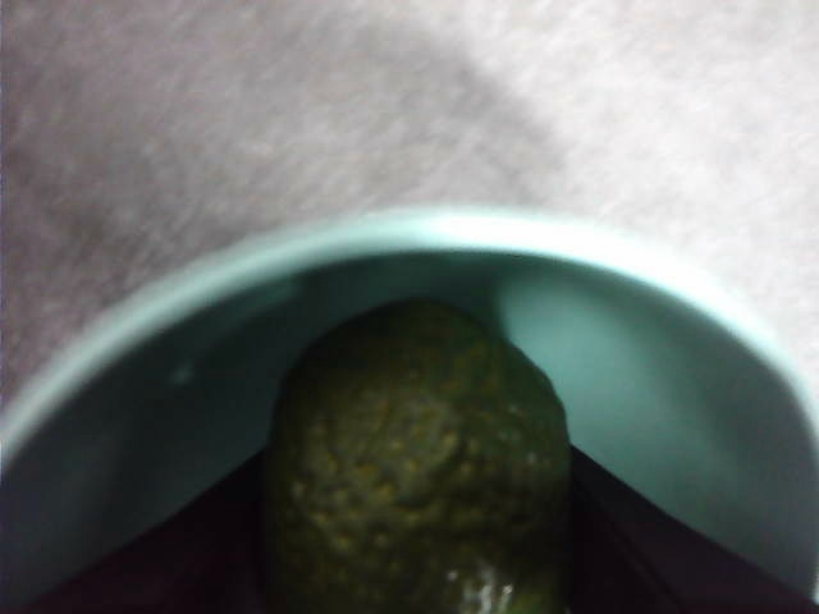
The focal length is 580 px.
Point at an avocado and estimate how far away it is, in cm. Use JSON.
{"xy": [421, 462], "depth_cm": 7.3}
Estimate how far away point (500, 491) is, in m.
0.075
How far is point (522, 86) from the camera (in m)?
0.119
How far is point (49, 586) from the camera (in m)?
0.110
